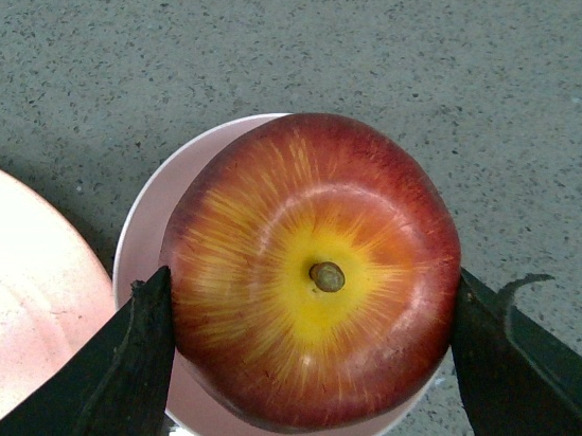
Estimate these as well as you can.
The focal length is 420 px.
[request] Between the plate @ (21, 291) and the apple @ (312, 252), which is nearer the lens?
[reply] the apple
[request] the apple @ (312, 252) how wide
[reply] 6.4 centimeters
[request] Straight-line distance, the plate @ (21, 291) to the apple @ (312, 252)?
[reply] 13.7 centimeters
